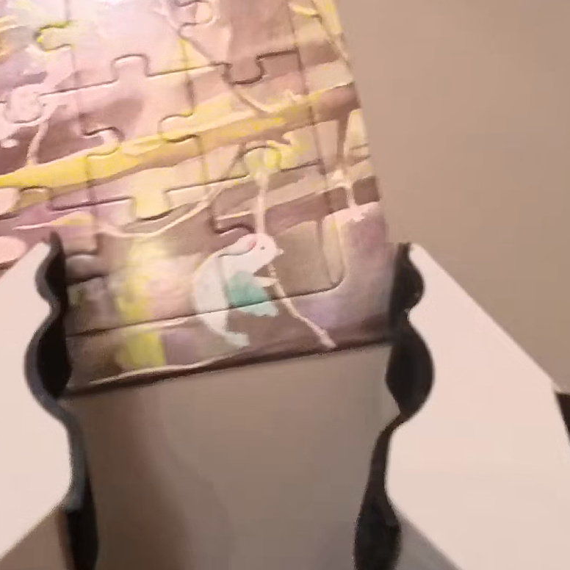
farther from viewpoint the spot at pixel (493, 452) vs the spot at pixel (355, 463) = The spot at pixel (355, 463).
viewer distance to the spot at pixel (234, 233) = 15.6 centimetres.
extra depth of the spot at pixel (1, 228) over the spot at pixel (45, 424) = 7.5 centimetres.
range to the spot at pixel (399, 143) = 16.3 centimetres.
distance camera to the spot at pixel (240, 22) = 16.8 centimetres.
